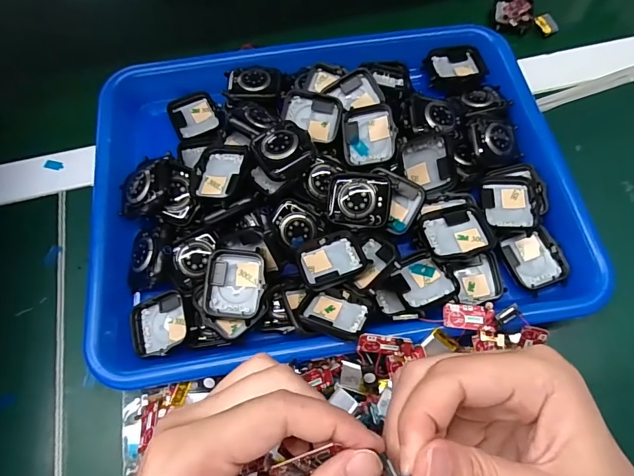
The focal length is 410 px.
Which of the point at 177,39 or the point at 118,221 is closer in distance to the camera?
the point at 118,221

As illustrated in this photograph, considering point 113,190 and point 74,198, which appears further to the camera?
point 74,198

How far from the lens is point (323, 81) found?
0.321 meters

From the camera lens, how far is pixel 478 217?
0.888 feet

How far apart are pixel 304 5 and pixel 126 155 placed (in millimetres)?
981

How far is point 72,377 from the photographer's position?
0.284m

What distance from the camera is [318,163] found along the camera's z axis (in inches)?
11.15

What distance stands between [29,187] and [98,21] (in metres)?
0.588

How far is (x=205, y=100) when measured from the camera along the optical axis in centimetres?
33.8

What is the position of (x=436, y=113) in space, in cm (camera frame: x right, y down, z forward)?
(8.4, -8.7, 28.7)

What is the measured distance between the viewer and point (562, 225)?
0.909ft

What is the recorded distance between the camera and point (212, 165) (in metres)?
0.284

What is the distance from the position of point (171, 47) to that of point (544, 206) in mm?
909

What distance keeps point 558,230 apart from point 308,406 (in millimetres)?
222

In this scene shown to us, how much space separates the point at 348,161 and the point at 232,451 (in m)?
0.203

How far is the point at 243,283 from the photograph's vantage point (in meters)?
0.258

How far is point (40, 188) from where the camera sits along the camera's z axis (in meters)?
0.380

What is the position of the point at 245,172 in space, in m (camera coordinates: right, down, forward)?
(-0.047, -0.043, 0.268)

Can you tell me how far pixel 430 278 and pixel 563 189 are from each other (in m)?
0.113

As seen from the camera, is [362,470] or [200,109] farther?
[200,109]

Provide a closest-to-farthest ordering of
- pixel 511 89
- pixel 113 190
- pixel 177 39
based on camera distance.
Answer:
pixel 113 190 < pixel 511 89 < pixel 177 39

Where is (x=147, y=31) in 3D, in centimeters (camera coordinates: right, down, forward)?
(-36.6, -44.5, 88.5)

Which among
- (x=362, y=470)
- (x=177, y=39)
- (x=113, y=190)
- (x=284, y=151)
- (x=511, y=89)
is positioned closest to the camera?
(x=362, y=470)
